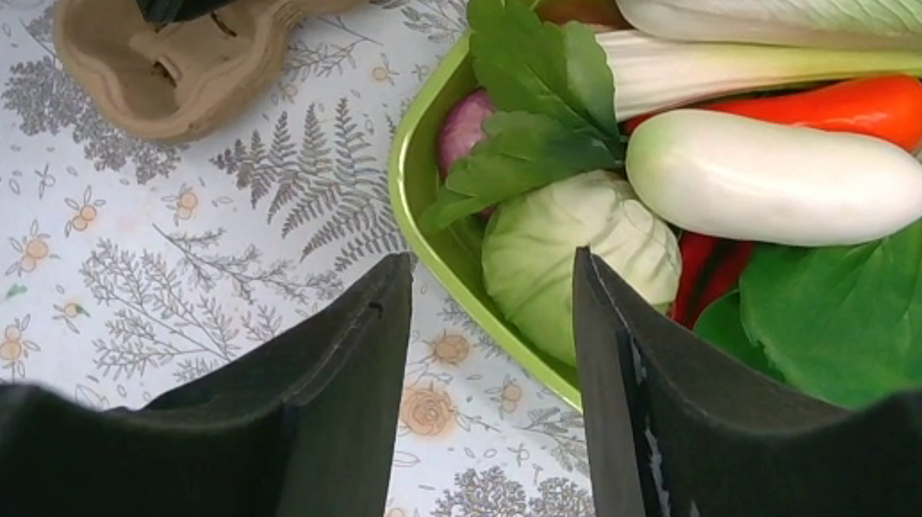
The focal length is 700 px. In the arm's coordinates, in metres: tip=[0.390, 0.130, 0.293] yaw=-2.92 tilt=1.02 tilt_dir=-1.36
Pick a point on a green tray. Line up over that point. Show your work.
Green tray: at (446, 254)
Spot straight below the gripper: (486, 275)
Error right in the image ≈ -0.020 m
Error up in the image ≈ 0.010 m
Image right, in the arm's axes = (cos(yaw), sin(yaw)) = (cos(-2.92), sin(-2.92)) = (-0.976, -0.220)
Image up, in the arm's axes = (-sin(yaw), cos(yaw)) = (0.220, -0.976)
Move = error right × image right + error up × image up = -0.020 × (-0.976, -0.220) + 0.010 × (0.220, -0.976) = (0.022, -0.005) m
Target = tip + move = (0.390, 0.130) + (0.022, -0.005) = (0.412, 0.125) m
Distance to move = √(0.022² + (-0.005)²) = 0.023 m
Lined up before the move (within 0.02 m)? 0.023 ≥ 0.02, so no
